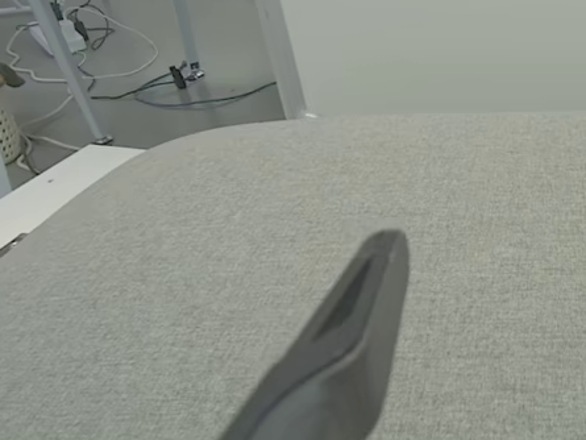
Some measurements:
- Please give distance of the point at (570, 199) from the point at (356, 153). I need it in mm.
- They're about 159 millimetres apart.
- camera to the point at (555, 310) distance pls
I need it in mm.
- Its depth is about 262 millimetres.
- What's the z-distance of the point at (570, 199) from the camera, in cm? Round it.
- 33 centimetres, roughly.
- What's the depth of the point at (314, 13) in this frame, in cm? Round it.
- It's 74 centimetres away.
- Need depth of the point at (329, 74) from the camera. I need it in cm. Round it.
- Roughly 78 centimetres from the viewpoint.
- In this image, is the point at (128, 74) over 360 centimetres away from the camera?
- No
